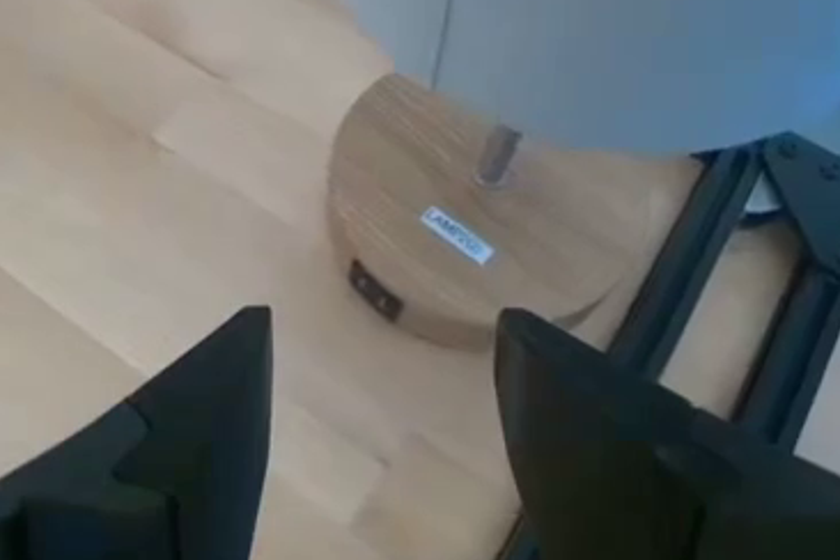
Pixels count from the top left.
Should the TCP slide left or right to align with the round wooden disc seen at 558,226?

right

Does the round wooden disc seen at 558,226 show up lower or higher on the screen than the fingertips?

higher

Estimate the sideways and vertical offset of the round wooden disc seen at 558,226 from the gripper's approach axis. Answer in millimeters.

88 millimetres to the right, 55 millimetres down

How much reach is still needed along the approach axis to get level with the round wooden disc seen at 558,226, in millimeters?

201 millimetres

